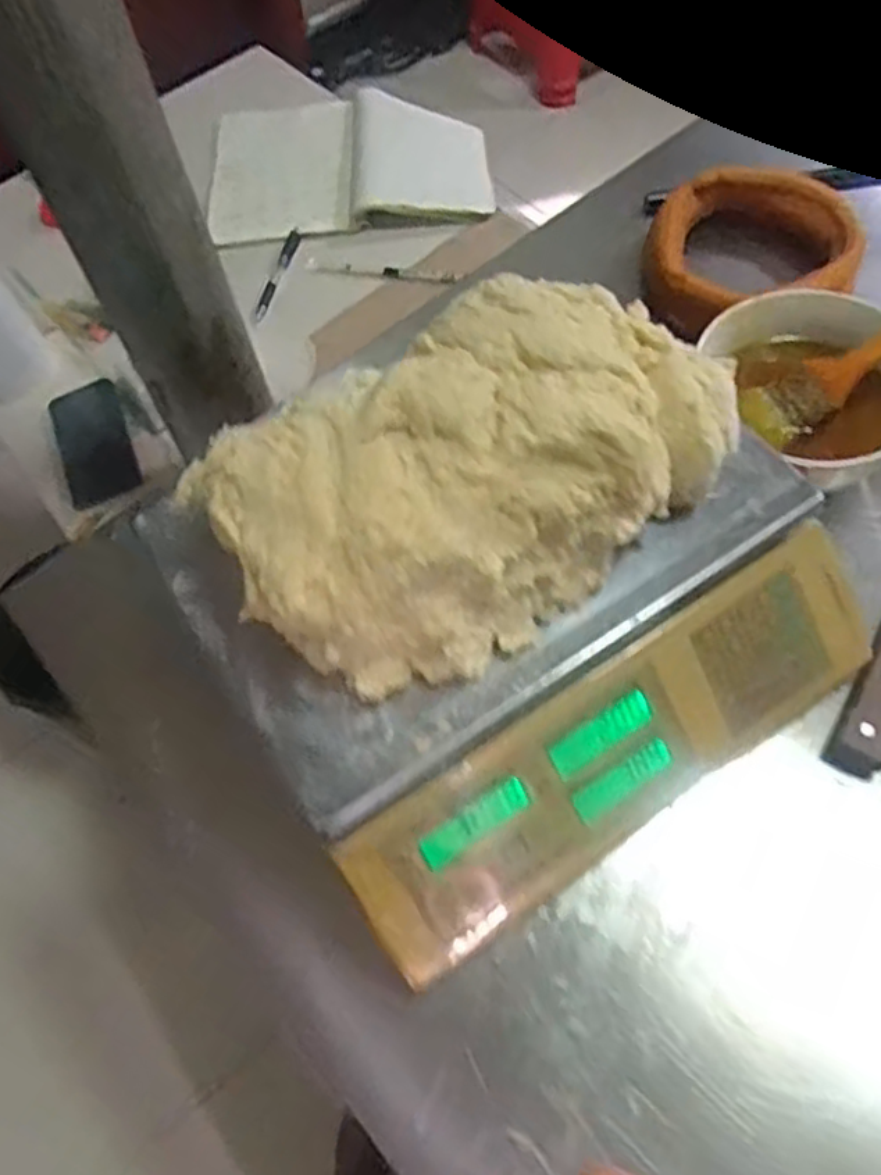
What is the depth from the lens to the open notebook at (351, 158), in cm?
112.3
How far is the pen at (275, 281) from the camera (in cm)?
107.7
